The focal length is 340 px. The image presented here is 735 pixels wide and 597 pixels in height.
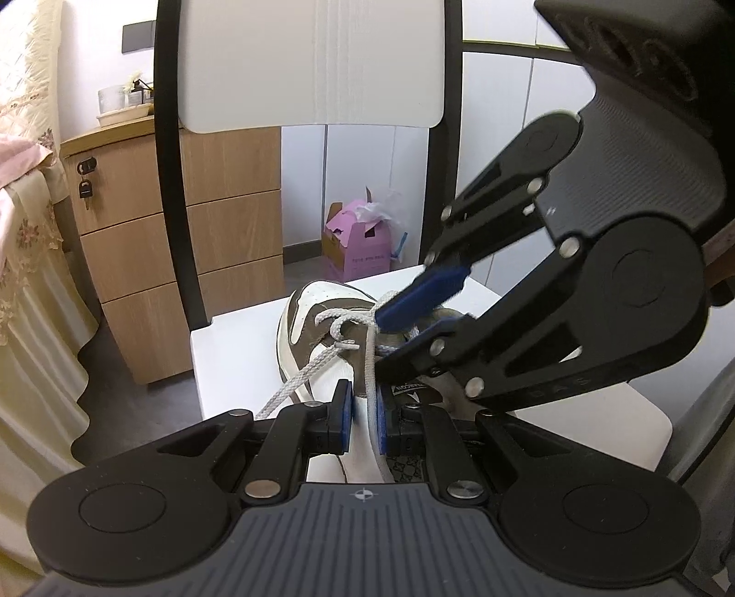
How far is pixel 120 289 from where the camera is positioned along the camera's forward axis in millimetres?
534

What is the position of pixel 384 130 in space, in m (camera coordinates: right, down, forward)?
(0.055, -0.461, 0.812)

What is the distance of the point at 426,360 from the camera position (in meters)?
0.131

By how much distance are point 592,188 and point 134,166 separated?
0.606 meters

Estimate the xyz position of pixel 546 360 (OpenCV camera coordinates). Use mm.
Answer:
(56, 16, 93)

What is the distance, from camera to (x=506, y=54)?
1.493ft

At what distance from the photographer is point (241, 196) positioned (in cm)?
59.4

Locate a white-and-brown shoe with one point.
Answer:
(317, 316)

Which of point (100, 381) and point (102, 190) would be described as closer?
point (102, 190)

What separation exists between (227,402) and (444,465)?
22.1 centimetres

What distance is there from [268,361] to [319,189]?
3.252 feet

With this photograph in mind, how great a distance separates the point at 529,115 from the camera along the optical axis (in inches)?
18.69

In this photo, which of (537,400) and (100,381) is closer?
(537,400)

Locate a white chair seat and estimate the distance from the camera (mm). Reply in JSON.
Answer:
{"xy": [229, 348], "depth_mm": 300}

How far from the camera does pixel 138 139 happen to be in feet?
1.388

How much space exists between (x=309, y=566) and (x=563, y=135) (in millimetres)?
166

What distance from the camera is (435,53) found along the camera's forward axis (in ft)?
1.038

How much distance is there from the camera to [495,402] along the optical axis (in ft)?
0.317
